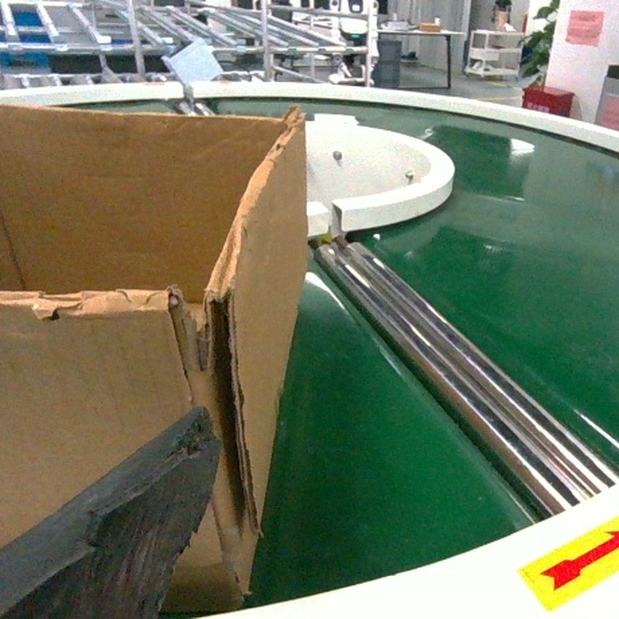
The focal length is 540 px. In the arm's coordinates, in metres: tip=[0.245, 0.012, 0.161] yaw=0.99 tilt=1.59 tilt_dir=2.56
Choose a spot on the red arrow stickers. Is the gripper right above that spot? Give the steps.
Red arrow stickers: pixel (592, 553)
Where the gripper would land: below the picture
Offset right in the picture ≈ 0.105 m
Offset up in the picture ≈ 0.108 m
Picture right, in the arm's axes = (cos(yaw), sin(yaw)) = (cos(0.99), sin(0.99)) = (0.549, 0.836)
Picture up, in the arm's axes = (-sin(yaw), cos(yaw)) = (-0.836, 0.549)
Move = offset right × picture right + offset up × picture up = 0.105 × (0.549, 0.836) + 0.108 × (-0.836, 0.549) = (-0.033, 0.147) m
New position = tip + move = (0.245, 0.012) + (-0.033, 0.147) = (0.212, 0.159) m
Length of the move = √((-0.033)² + 0.147²) = 0.151 m
Lined up (within 0.02 m)? 0.151 ≥ 0.02, so no
